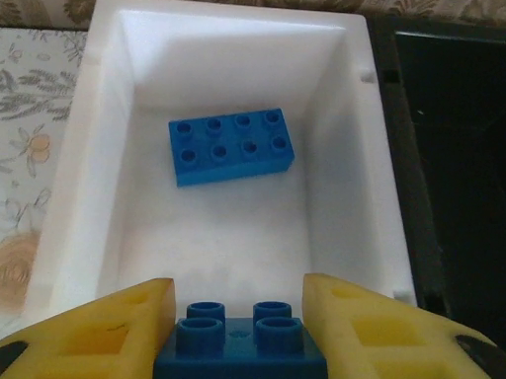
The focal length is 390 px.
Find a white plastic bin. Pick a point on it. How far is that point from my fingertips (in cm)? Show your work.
Where the fingertips would meet: pixel (240, 296), depth ≈ 9.4 cm
White plastic bin: pixel (236, 243), depth ≈ 20.2 cm
Forward = object depth - fingertip depth = 20.2 - 9.4 = 10.8 cm
Right of the fingertips ≈ 0.0 cm
Down from the fingertips ≈ 1.2 cm
Straight-line distance = sqrt(forward^2 + right^2 + down^2) = sqrt(10.8^2 + 0.0^2 + 1.2^2) = 10.9 cm
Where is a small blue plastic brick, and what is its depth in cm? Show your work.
Location: (245, 144)
Edges: (172, 154), (289, 139)
Apparent size = sqrt((289 - 172)^2 + (154 - 139)^2) = 118 px
Actual size ≈ 6.2 cm
Depth = focal length * actual size / apparent size = 390 * 6.2 / 118 = 20.5 cm
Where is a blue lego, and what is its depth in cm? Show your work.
Location: (212, 352)
Edges: (164, 346), (316, 346)
Apparent size = 316 - 164 = 152 px
Actual size ≈ 3.0 cm
Depth = focal length * actual size / apparent size = 390 * 3.0 / 152 = 7.7 cm
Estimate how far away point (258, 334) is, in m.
0.073
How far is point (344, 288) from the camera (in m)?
0.082
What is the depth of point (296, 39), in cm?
17.5
